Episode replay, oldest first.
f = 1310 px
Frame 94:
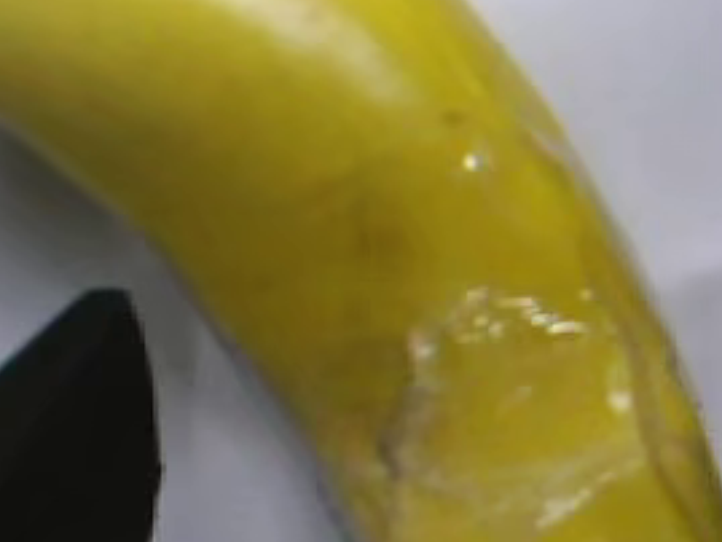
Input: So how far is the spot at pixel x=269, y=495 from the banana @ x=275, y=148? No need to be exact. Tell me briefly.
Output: I'd say 48 millimetres.
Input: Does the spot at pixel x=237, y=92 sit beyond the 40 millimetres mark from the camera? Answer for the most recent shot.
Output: Yes
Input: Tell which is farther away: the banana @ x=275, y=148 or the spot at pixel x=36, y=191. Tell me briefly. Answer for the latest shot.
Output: The spot at pixel x=36, y=191, it's more distant.
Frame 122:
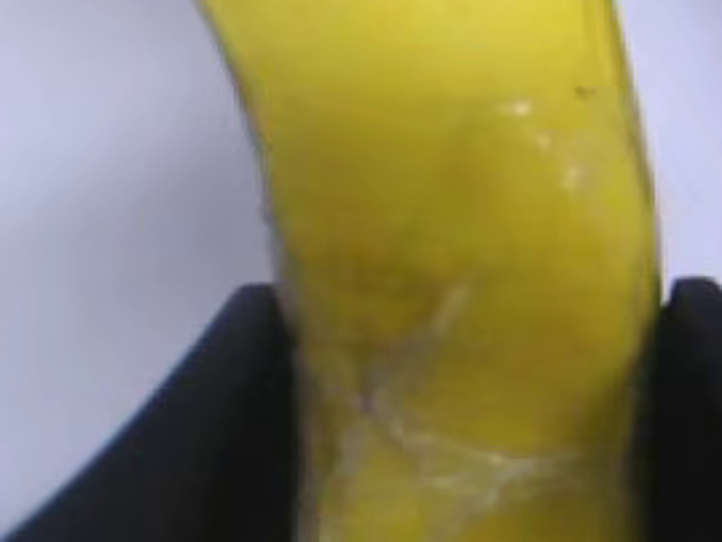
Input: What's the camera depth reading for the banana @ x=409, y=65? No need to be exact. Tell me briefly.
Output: I'd say 93 millimetres.
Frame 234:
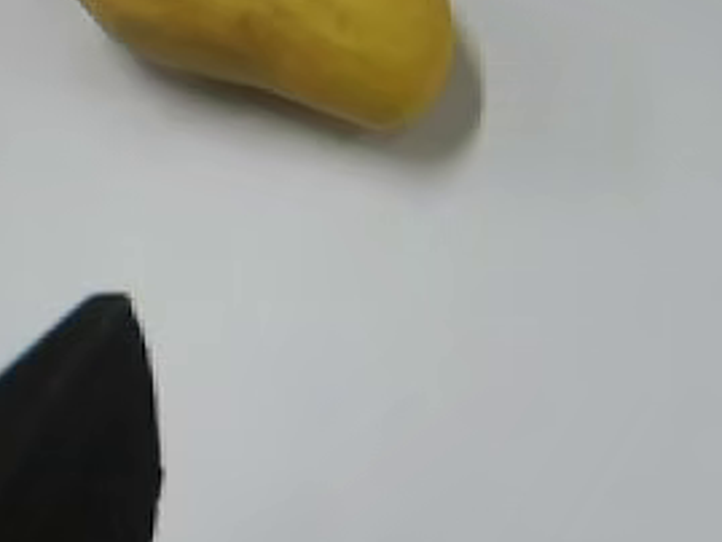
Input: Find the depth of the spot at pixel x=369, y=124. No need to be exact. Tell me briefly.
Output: Maybe 328 millimetres.
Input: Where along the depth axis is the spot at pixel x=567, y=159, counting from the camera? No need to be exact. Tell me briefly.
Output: Close to 341 millimetres.
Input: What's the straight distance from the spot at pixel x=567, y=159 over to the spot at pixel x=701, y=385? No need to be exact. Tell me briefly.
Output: 67 millimetres or so.
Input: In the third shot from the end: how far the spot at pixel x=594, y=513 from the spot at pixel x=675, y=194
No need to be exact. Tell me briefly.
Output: Looks like 36 millimetres.
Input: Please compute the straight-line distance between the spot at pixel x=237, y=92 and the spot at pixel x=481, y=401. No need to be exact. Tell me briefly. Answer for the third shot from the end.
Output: approx 31 millimetres
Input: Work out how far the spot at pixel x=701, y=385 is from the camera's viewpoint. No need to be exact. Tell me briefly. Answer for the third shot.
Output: Approximately 320 millimetres.
